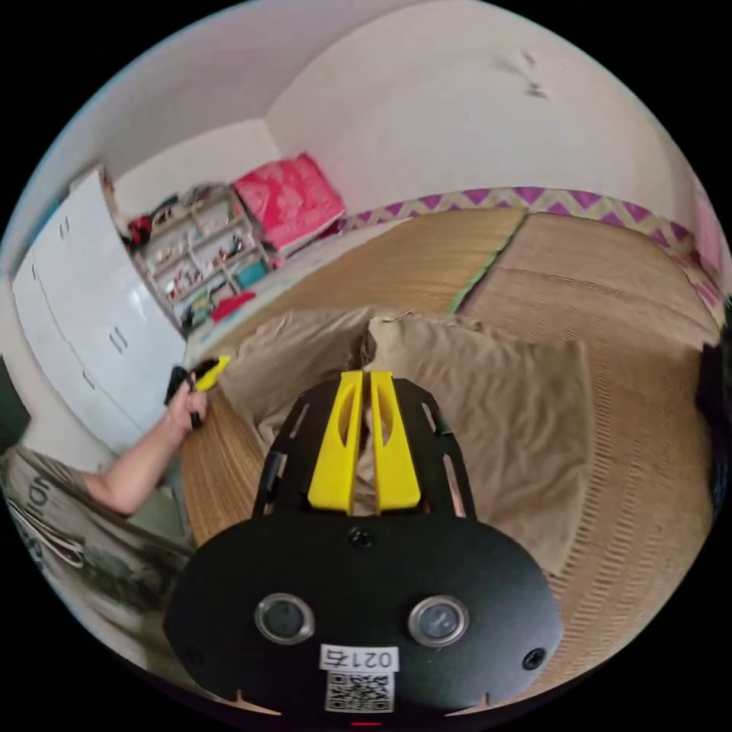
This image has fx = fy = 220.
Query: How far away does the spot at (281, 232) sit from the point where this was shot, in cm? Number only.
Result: 236.3
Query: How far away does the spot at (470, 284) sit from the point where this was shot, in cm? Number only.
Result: 65.7
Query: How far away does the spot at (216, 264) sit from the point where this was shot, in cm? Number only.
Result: 235.7
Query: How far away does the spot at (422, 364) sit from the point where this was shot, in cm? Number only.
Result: 44.8
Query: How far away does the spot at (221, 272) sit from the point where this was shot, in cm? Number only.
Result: 250.6
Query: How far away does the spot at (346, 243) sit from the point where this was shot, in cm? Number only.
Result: 200.6
